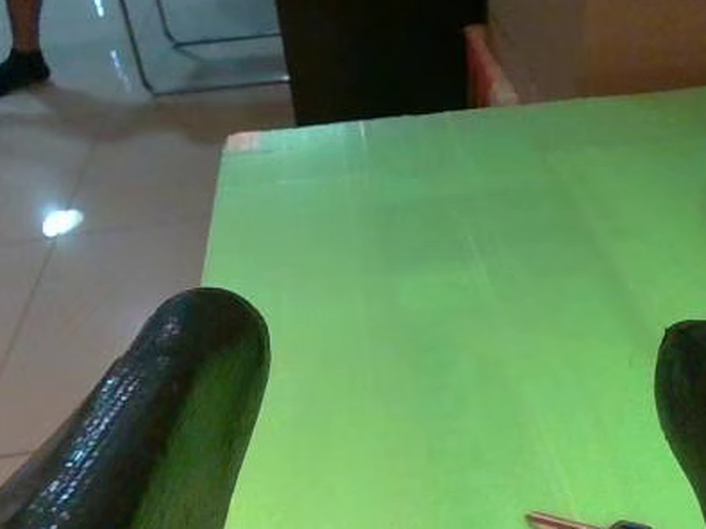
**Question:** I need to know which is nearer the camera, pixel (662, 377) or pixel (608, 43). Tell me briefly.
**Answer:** Of pixel (662, 377) and pixel (608, 43), the one in front from the camera's view is pixel (662, 377).

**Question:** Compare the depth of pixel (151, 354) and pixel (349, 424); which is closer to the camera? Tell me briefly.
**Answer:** Looking at pixel (151, 354) and pixel (349, 424), the camera sits closer to pixel (151, 354).

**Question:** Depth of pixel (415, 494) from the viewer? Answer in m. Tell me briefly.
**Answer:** Pixel (415, 494) lies at roughly 0.277 meters from the camera.

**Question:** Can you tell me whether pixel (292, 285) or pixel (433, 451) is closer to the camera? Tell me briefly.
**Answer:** Of the two, pixel (292, 285) and pixel (433, 451), the one nearest the camera is pixel (433, 451).

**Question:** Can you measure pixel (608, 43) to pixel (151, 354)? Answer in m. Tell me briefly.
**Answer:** distance from pixel (608, 43) to pixel (151, 354) is roughly 0.558 meters

